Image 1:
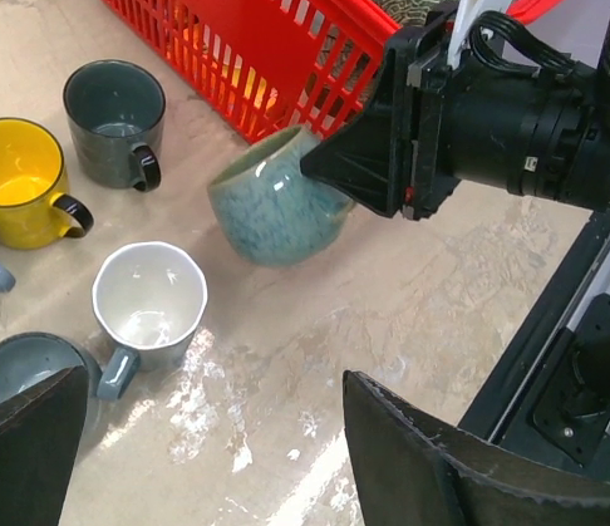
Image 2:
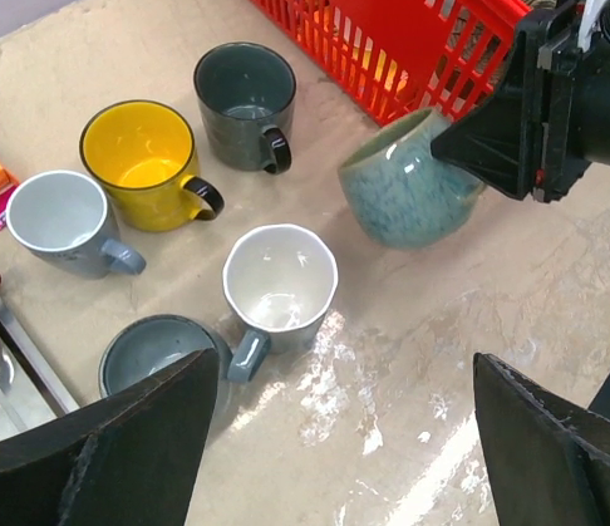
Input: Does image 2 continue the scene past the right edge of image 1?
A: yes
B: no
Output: B: no
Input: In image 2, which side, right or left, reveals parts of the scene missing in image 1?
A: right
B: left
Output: B: left
